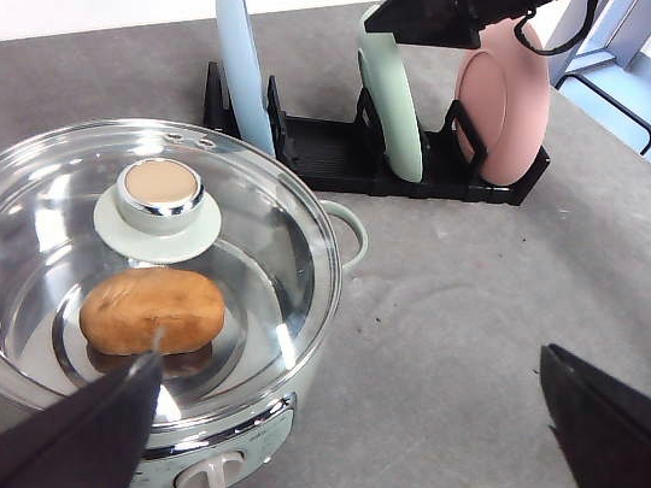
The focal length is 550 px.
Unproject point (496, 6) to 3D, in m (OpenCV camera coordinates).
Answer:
(0.149, -0.208, 0.469)

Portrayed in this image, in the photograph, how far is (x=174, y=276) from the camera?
396 millimetres

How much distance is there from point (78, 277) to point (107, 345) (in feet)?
0.264

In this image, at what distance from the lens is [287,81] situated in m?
0.788

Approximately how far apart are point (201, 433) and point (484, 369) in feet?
1.048

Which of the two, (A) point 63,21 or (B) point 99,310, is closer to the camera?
(B) point 99,310

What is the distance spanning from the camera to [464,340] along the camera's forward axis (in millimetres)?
547

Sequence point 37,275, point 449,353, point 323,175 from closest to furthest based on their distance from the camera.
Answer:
point 37,275
point 449,353
point 323,175

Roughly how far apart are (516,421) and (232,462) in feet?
0.956

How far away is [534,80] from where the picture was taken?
1.850 feet

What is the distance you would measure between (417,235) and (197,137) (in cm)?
30.1

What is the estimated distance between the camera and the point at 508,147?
0.611m

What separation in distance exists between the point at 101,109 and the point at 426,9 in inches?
15.17

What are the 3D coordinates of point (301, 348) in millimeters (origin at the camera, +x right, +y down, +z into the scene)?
(-14, 65, 340)

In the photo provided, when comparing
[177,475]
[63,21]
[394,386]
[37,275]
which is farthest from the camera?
[63,21]

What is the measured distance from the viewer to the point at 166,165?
0.327m

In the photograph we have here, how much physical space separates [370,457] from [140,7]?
66.6 centimetres

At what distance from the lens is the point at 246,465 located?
1.119 feet

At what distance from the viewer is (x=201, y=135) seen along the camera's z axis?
43.1 centimetres

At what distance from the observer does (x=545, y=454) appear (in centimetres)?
48.4

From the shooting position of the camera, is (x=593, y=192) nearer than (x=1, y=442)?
No

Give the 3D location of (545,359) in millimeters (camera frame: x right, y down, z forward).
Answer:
(49, 26, 121)
